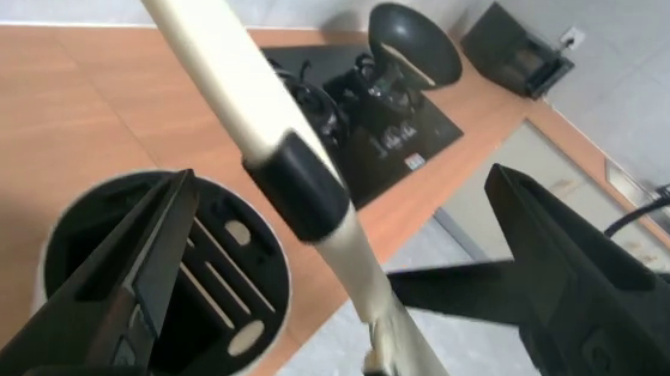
Checking: how far is the black pan at (412, 43) from my camera right now?
Answer: 1072 millimeters.
In this picture, how far from the camera is the surface at (277, 307)?
Answer: 240 millimeters.
Figure out whether the surface at (575, 194) or the dark hob at (424, 127) is nearer the camera.
Answer: The dark hob at (424, 127).
Estimate the distance between the camera and the surface at (555, 25).
Answer: 1713 millimeters.
